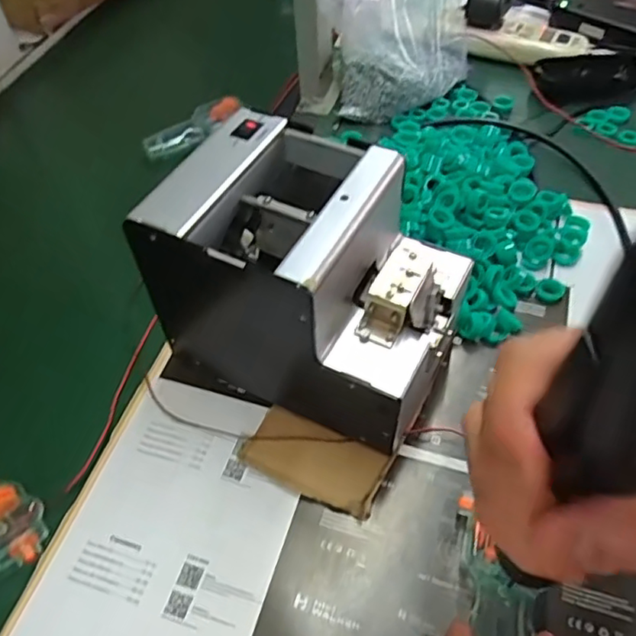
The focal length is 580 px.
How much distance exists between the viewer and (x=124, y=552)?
359 millimetres

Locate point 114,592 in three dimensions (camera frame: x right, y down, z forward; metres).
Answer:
(-0.125, 0.168, 0.345)

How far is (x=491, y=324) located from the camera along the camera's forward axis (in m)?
0.454

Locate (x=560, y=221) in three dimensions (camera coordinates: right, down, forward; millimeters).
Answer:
(220, -86, 545)

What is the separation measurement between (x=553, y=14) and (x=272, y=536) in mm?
691

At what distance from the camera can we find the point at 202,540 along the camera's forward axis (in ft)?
1.193

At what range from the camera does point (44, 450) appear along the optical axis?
35.27 inches

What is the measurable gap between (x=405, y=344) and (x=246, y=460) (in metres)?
0.133

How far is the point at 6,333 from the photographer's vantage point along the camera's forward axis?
0.863 metres

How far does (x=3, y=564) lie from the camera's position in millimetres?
355

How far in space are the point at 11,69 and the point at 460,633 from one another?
82.4 cm

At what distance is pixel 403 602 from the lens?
1.114 ft

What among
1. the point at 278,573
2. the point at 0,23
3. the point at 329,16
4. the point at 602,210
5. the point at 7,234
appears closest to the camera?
the point at 278,573

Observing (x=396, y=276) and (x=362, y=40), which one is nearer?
(x=396, y=276)

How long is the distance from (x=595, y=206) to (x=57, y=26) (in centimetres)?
74.9

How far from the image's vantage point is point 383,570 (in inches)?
13.82

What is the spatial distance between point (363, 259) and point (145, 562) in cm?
23.8

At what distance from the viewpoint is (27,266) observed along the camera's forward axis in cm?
86.3

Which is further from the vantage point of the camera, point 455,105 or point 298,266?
point 455,105

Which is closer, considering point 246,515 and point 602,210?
point 246,515

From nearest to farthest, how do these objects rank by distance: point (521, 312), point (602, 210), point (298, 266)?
point (298, 266), point (521, 312), point (602, 210)

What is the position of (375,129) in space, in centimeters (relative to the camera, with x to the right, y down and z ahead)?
(6.1, -20.2, 64.7)

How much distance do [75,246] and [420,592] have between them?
0.740 meters
